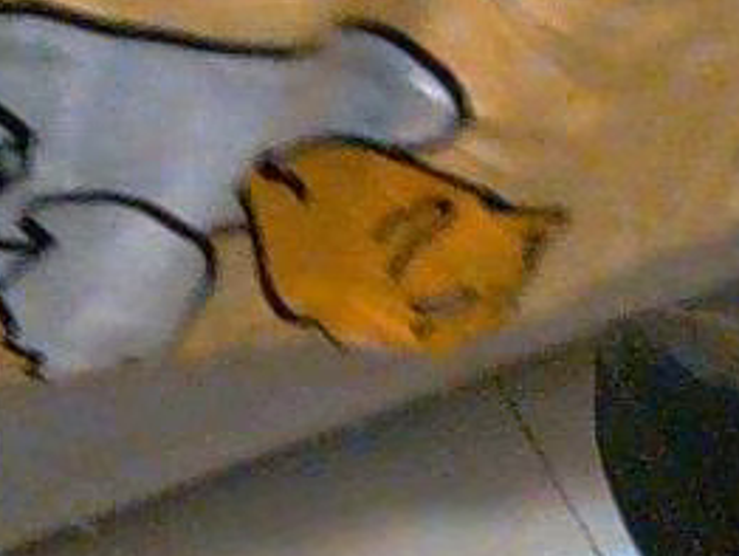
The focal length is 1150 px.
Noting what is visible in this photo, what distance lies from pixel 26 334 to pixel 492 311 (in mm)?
218

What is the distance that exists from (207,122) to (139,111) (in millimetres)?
28

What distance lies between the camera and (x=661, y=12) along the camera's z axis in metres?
0.429

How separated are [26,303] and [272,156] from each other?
0.115 metres

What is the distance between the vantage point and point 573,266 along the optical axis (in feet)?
1.849

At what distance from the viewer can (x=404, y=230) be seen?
1.637 ft

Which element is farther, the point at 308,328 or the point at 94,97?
the point at 308,328

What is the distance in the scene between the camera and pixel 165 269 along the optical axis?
0.468 m

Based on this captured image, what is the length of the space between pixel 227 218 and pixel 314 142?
0.157 feet

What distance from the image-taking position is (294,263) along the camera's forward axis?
0.503 metres

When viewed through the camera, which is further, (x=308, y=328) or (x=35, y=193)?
(x=308, y=328)

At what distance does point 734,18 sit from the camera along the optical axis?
45.7cm

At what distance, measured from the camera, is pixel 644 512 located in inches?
4.02

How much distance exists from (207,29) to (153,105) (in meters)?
0.036

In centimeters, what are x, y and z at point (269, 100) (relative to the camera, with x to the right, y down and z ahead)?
(-3.7, -6.5, 41.7)

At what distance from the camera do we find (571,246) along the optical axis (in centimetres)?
54.5

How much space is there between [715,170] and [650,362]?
48.0 cm

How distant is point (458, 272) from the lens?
525mm

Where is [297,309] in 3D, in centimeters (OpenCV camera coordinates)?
(-3.4, 1.4, 53.1)

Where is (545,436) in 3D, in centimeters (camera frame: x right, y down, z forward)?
(11.8, 10.8, 82.2)
